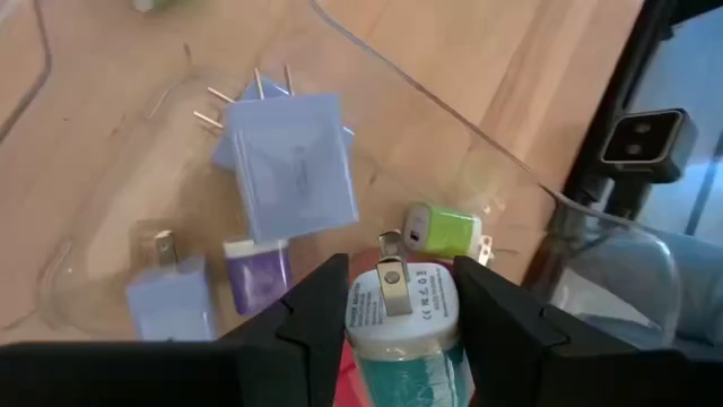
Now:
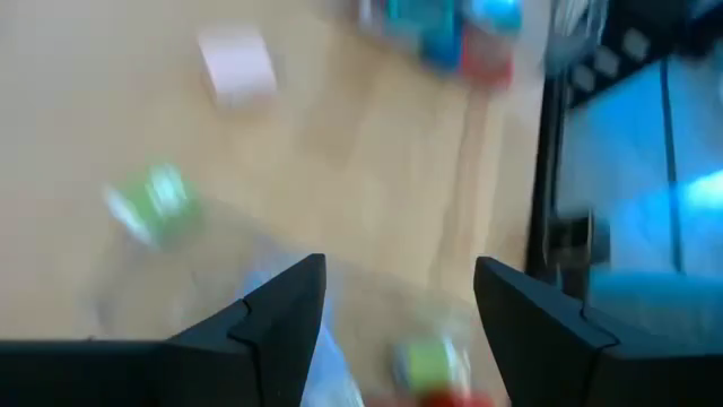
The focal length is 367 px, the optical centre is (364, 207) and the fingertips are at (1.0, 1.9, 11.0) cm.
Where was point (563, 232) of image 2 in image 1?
[632, 139]
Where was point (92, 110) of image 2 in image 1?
out of view
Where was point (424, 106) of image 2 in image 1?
out of view
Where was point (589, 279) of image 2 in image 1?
[647, 196]
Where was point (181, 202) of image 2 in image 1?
out of view
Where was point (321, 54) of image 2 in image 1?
out of view
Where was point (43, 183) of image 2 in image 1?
out of view
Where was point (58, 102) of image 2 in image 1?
out of view
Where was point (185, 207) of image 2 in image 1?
out of view
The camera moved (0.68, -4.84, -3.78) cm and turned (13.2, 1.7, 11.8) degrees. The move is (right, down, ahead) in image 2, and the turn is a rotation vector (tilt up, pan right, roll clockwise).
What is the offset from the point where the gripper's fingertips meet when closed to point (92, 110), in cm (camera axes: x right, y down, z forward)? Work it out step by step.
Same point in image 1: out of view, so can't triangulate
Depth by eye ≈ 23.1 cm
Right of the camera ≈ -17.4 cm
Down from the camera ≈ -6.2 cm
Offset = (right, down, depth) - fingertips = (-17.4, -6.2, 23.1) - (1.0, 1.9, 11.0) = (-18.4, -8.1, 12.1) cm
Between the fingers? no
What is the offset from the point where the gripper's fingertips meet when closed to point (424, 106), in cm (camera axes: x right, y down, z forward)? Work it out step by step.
Same point in image 1: out of view, so can't triangulate
Depth by eye ≈ 33.9 cm
Right of the camera = (x - centre x) · depth / focal length = (424 - 364) · 33.9 / 367 = 5.5 cm
Down from the camera = (y - centre y) · depth / focal length = (106 - 207) · 33.9 / 367 = -9.3 cm
Offset = (right, down, depth) - fingertips = (5.5, -9.3, 33.9) - (1.0, 1.9, 11.0) = (4.5, -11.2, 22.9) cm
Between the fingers? no
